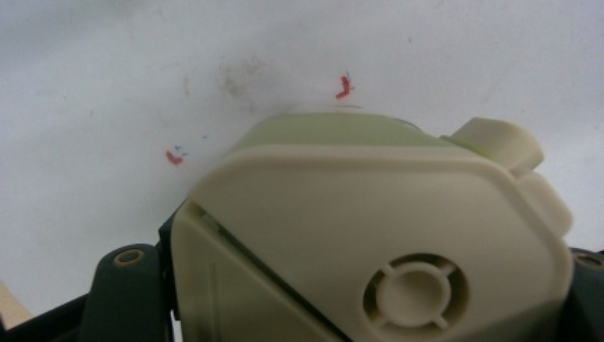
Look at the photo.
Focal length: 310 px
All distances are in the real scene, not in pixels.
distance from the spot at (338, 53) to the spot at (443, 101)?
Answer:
6.2 centimetres.
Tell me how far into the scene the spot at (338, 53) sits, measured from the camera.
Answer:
15.7 centimetres.
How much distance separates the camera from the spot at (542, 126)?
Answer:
16.8 centimetres.
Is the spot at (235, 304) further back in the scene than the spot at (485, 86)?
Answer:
Nope.
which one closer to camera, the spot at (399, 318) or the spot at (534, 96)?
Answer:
The spot at (399, 318).
